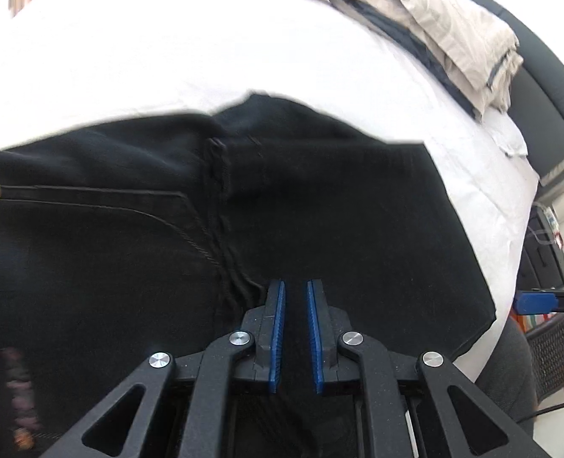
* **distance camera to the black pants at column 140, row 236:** 11.6cm.
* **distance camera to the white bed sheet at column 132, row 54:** 19.7cm.
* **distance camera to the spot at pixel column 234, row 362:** 6.9cm.
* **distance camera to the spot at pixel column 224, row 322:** 12.1cm.
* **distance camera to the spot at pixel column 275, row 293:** 10.6cm.
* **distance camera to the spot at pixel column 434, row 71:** 66.9cm.
